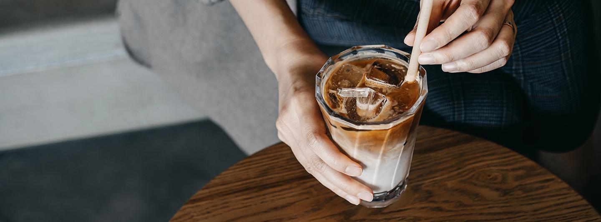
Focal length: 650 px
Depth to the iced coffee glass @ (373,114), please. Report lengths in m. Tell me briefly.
It's about 0.509 meters away.
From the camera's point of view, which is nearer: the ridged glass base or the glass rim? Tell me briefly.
The closer one is the glass rim.
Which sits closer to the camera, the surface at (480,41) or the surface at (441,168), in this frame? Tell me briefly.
The nearer one is the surface at (480,41).
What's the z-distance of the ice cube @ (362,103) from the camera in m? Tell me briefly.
Somewhere near 0.513 meters.
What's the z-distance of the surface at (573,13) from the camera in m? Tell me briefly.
Somewhere near 0.752 meters.
